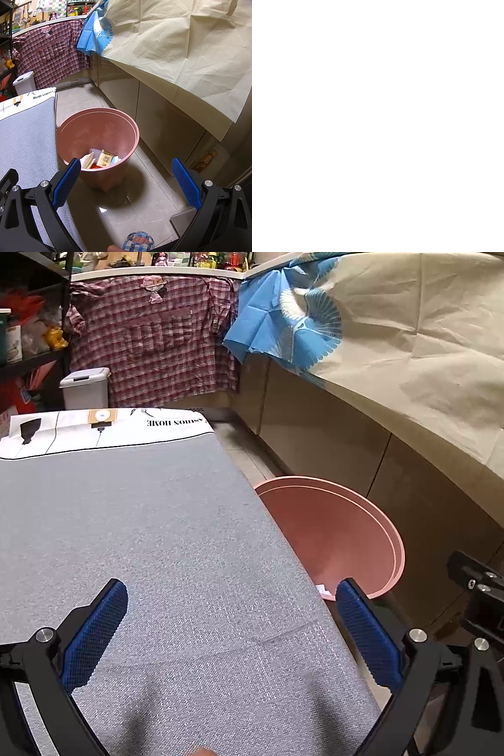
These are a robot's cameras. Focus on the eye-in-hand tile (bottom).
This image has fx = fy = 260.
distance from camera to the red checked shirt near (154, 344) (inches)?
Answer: 38.1 in
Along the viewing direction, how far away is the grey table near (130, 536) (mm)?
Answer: 236 mm
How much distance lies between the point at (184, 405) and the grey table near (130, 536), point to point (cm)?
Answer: 116.6 cm
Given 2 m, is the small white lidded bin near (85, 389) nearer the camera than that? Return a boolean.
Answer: true
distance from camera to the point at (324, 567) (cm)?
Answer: 50.3 cm
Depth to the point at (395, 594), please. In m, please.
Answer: 0.477 m
